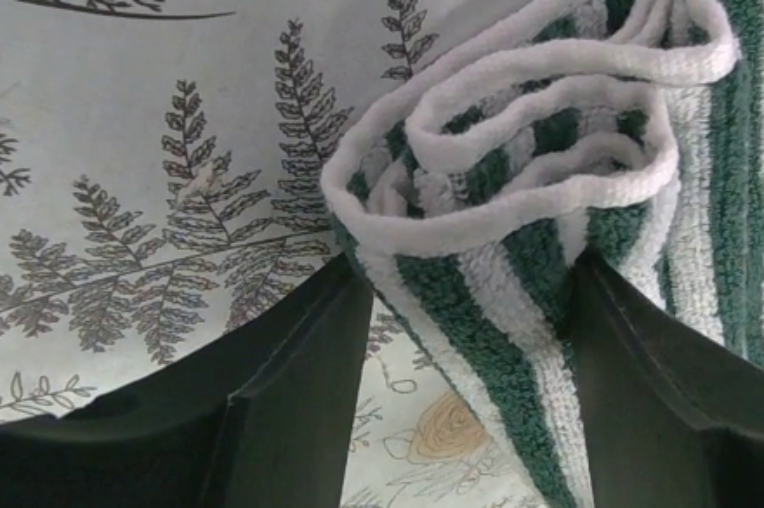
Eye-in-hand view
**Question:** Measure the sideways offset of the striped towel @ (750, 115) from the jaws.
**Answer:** 2.3 inches right

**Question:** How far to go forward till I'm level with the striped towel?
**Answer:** 1.0 inches

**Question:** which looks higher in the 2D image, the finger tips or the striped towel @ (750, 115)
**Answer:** the striped towel @ (750, 115)

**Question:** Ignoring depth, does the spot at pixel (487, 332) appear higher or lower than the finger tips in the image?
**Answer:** lower

